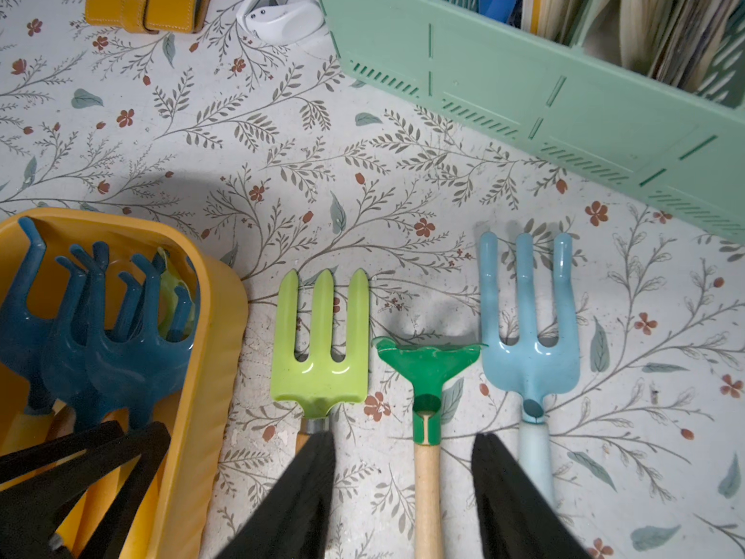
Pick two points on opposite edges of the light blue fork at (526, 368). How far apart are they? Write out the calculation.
Physical size ≈ 6.4 cm
Edges: (484, 370), (579, 367)
Apparent size = √((579 - 484)² + (370 - 367)²) = 95 px
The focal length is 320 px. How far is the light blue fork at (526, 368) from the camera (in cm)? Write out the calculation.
Depth = focal length · physical size / apparent size = 320 · 6.4 / 95 = 21.6 cm
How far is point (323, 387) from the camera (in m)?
0.232
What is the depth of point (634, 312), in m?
0.231
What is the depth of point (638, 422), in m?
0.219
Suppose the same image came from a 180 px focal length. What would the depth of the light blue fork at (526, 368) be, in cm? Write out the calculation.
Depth = focal length · physical size / apparent size = 180 · 6.4 / 95 = 12.1 cm
